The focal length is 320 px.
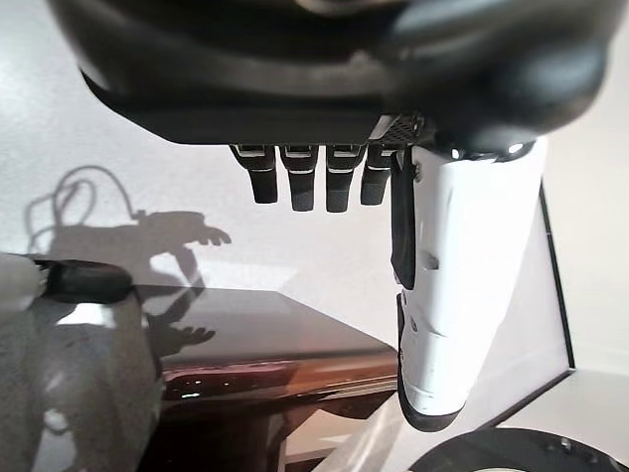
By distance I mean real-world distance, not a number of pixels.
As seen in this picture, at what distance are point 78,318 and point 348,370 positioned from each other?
43.8 cm

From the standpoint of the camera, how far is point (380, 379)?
0.346 metres

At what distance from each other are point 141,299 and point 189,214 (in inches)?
8.32

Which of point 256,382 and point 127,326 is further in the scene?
point 127,326

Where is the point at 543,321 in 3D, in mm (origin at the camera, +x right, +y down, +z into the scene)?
(953, 357, 1317)

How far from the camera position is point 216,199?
2.146 feet

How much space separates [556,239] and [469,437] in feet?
4.048

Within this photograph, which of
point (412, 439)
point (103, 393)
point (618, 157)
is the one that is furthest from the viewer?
point (618, 157)

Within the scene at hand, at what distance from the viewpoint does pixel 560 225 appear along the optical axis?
1.360 metres

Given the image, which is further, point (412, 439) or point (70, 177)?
point (412, 439)

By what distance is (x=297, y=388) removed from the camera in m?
0.288

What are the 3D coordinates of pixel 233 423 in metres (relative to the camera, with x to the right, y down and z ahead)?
(-0.066, 0.152, 0.264)

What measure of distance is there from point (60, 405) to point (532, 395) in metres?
1.407

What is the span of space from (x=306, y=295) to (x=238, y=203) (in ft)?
0.836

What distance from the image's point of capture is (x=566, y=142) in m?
1.287

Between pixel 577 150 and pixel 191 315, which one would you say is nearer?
pixel 191 315

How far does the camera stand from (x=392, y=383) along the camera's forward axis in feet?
1.180

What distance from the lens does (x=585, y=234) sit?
128.3 cm

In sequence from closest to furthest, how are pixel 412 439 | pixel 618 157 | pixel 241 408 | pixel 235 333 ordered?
pixel 241 408
pixel 235 333
pixel 412 439
pixel 618 157

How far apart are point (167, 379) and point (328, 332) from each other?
0.212 meters

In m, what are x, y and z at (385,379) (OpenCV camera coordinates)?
(0.077, 0.156, 0.350)

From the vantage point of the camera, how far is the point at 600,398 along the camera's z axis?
43.25 inches

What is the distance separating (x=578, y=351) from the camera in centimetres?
136.8
